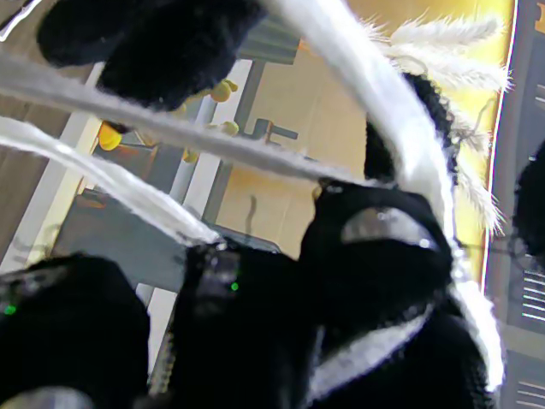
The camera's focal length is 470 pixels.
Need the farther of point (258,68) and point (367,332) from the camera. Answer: point (258,68)
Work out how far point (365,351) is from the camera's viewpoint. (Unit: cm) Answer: 7.3
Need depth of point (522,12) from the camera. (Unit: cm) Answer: 65.0
